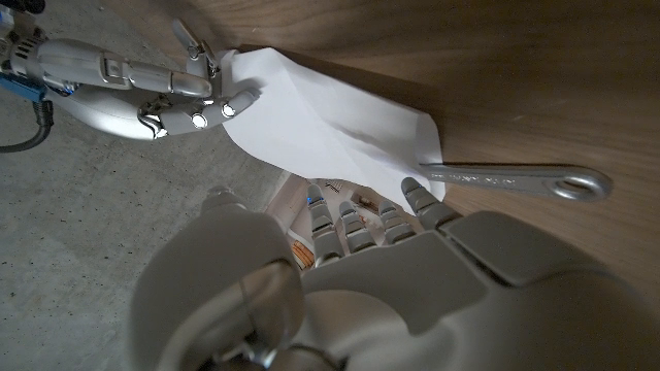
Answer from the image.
Q: distance camera the point at column 443, row 341
Report lengths in metres. Roughly is fine.
A: Approx. 0.05 meters.
Q: distance camera the silver combination wrench located at column 516, row 180
Report lengths in metres. Roughly is fine.
A: Approx. 0.14 meters.
Q: distance camera the point at column 469, row 264
Report lengths in metres. Roughly is fine.
A: Approx. 0.06 meters.
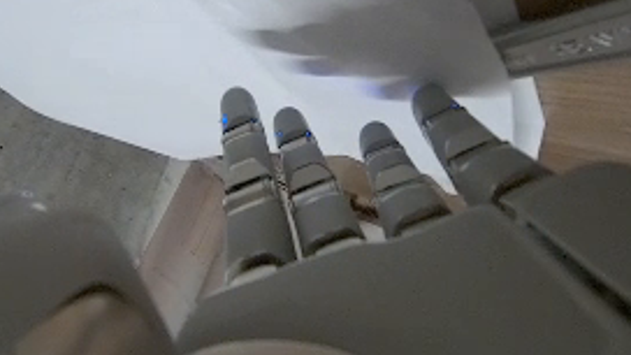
Q: distance camera the point at column 525, row 26
Report lengths in metres. Roughly is fine.
A: Approx. 0.15 meters.
Q: distance camera the point at column 516, row 66
Report lengths in metres. Roughly is fine.
A: Approx. 0.16 meters.
Q: distance camera the point at column 423, row 33
Report lengths in metres. Roughly is fine.
A: Approx. 0.16 meters.
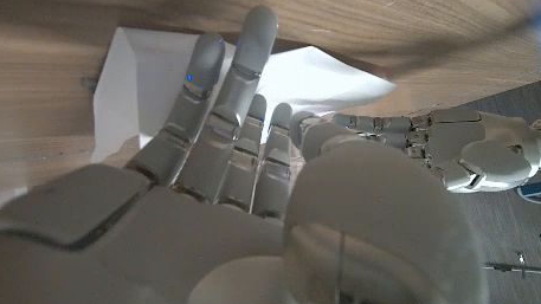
Q: distance camera the point at column 511, row 10
Report lengths in metres. Roughly is fine.
A: Approx. 0.22 meters.
Q: distance camera the point at column 521, row 254
Report lengths in metres. Roughly is fine.
A: Approx. 1.69 meters.
Q: distance camera the point at column 121, row 182
Report lengths in metres. Roughly is fine.
A: Approx. 0.07 meters.
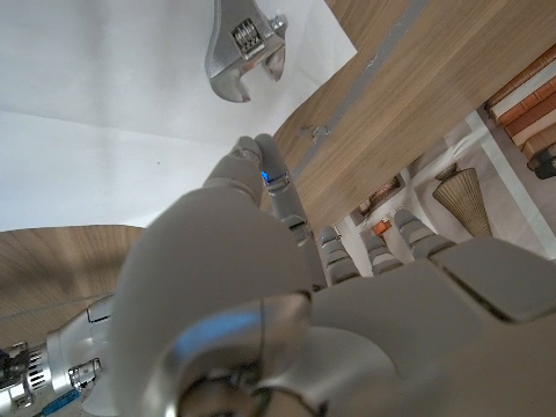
Q: distance camera the wrench located at column 241, row 49
Report lengths in metres. Roughly is fine.
A: Approx. 0.17 meters.
Q: distance camera the point at column 366, row 167
Report lengths in metres. Roughly is fine.
A: Approx. 0.43 meters.
Q: distance camera the point at column 63, row 363
Report lengths in metres. Roughly is fine.
A: Approx. 0.29 meters.
